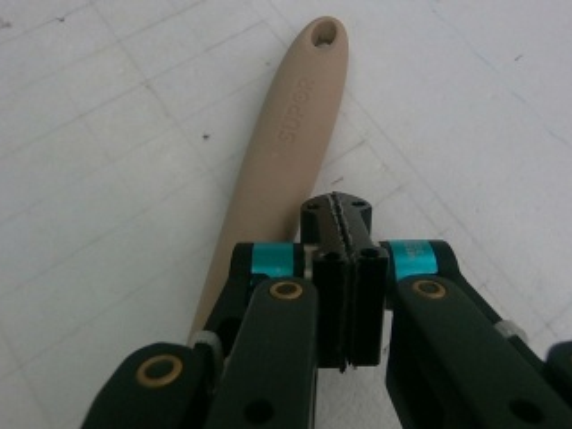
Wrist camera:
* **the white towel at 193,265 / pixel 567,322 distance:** Not in the image.
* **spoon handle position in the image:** 290,134
